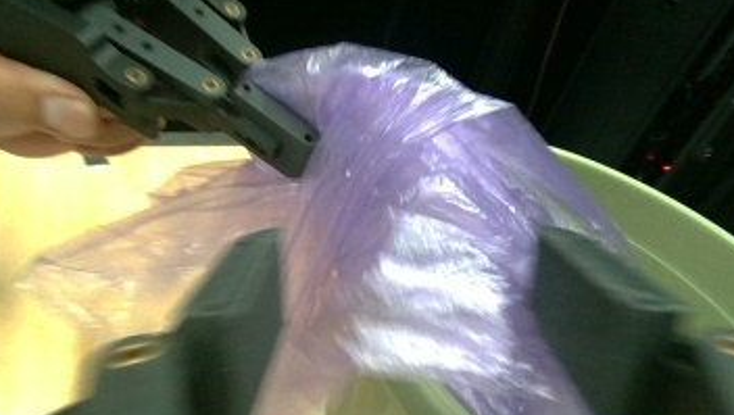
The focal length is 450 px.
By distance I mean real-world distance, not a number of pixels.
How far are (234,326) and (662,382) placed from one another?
6.5 centimetres

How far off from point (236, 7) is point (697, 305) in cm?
26.4

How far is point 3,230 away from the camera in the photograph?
0.360 metres

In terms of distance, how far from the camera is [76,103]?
151 millimetres

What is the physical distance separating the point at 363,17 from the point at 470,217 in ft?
4.272

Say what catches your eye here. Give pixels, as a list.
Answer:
- bag (397, 182)

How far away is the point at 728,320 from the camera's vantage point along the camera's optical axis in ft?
0.729

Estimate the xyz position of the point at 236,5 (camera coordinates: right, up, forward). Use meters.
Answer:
(-0.049, 0.076, 0.172)

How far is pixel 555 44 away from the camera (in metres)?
1.403

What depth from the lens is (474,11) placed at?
1.390 m

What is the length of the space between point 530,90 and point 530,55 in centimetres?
12.0

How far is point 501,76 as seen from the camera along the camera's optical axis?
1.461 m

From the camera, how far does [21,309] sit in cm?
31.1

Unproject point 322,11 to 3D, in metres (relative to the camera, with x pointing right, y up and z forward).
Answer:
(-0.122, 0.534, 1.253)

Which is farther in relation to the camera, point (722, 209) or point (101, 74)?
point (722, 209)

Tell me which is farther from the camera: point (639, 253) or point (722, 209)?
point (722, 209)

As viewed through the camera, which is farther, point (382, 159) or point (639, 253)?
point (639, 253)

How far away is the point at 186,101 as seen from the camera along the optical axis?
15.2 cm
